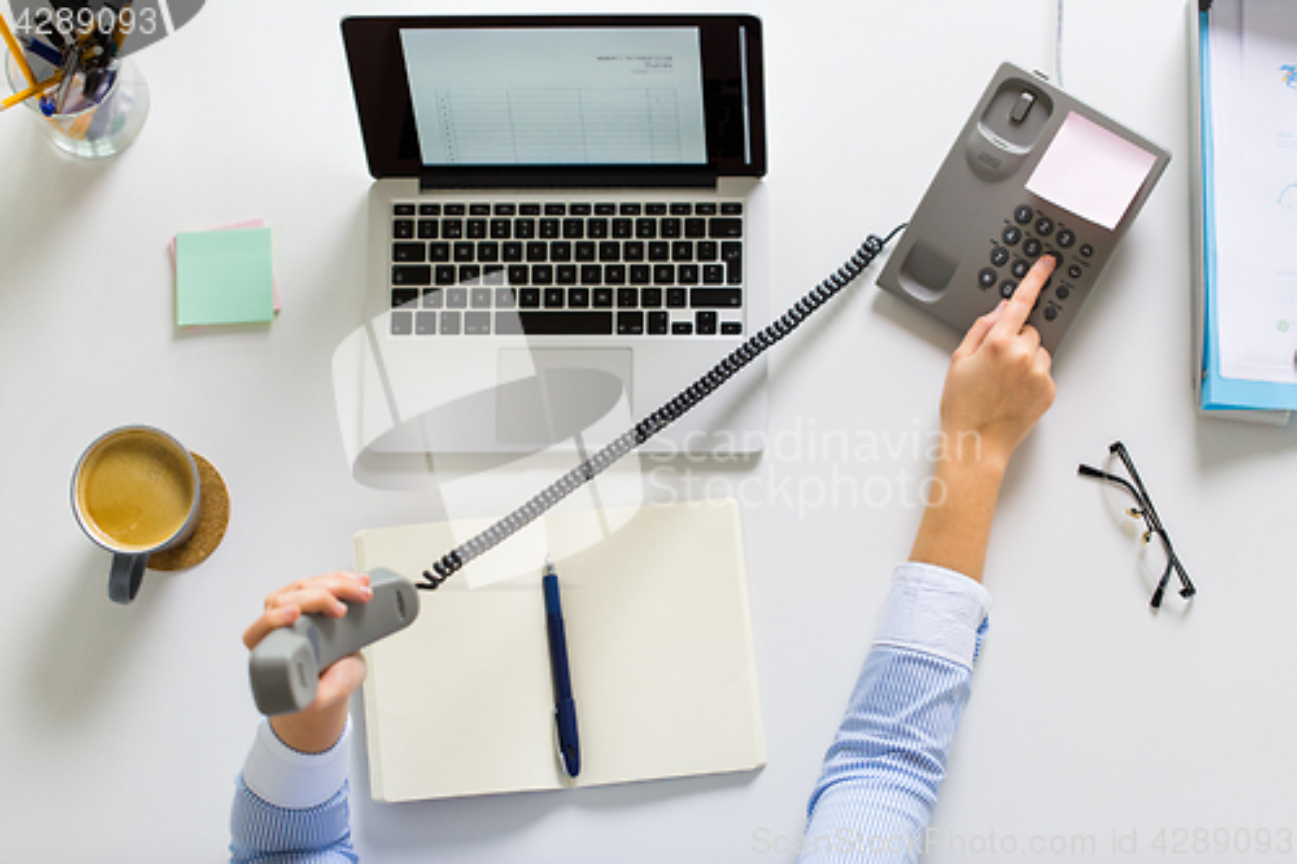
Q: distance between the desk phone at pixel (1023, 206) and the open notebook at pixel (616, 657) in centimeters?
Around 46.4 centimetres
Please compute the straight-line distance between the laptop keyboard at pixel (566, 268) and the laptop at pixel (561, 229). Give it in centimeters.
Around 3.2 centimetres
what's the real distance the coiled phone cord at pixel (657, 419) to the light blue sleeve at pixel (898, 722)
Give it in centimeters.
Around 28.5 centimetres
What distance separates the open notebook at pixel (616, 657) from the camera in centimeters?
Around 89.8 centimetres
The laptop keyboard at pixel (566, 268) — depth in centimeters?
Around 92.1 centimetres
From where this photo was taken, how far away is the light blue sleeve at pixel (898, 722) in centimeters?
Around 84.7 centimetres
